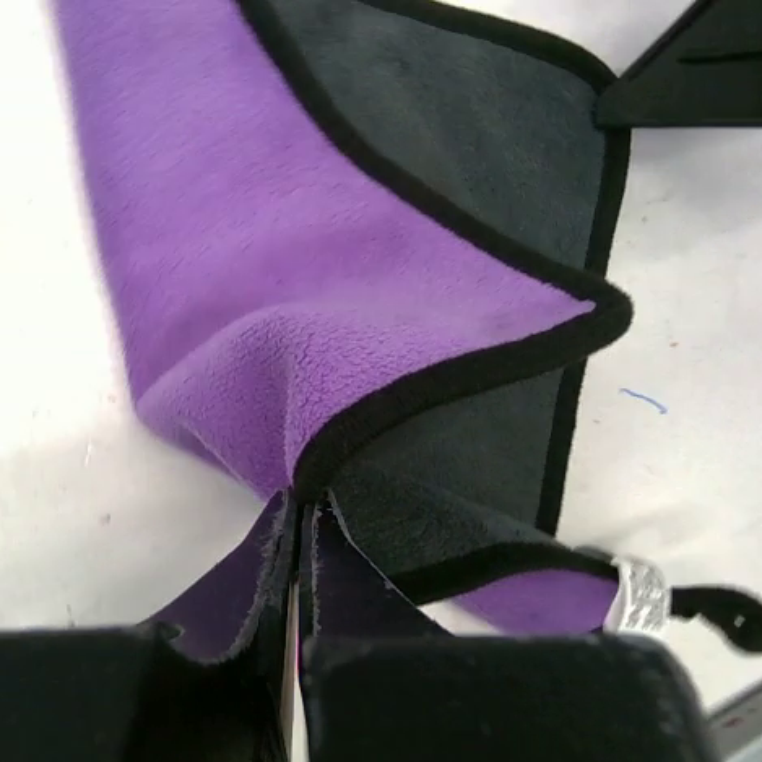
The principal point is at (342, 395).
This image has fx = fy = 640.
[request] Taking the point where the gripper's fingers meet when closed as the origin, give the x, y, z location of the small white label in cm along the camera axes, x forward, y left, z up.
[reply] (7.0, -11.2, -5.0)
